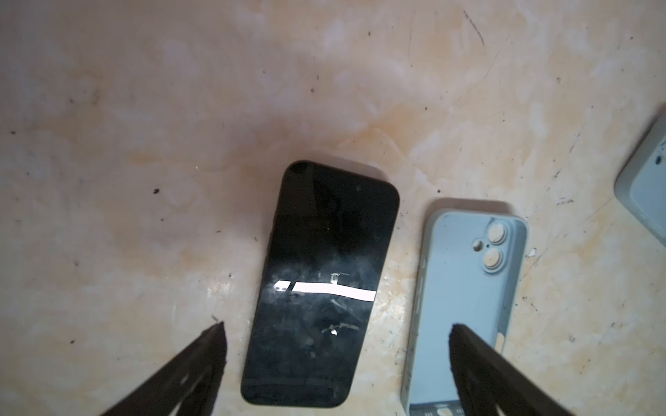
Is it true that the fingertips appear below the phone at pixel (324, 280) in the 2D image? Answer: Yes
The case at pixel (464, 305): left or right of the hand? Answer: Right
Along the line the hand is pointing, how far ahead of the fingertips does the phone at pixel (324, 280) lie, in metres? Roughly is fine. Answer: 0.05 meters
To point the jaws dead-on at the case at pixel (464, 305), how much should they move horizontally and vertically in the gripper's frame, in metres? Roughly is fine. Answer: Right by 0.10 meters, then down by 0.05 meters
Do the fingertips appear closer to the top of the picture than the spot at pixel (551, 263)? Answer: No
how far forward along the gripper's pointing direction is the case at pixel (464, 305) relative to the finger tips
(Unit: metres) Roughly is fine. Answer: 0.06 meters
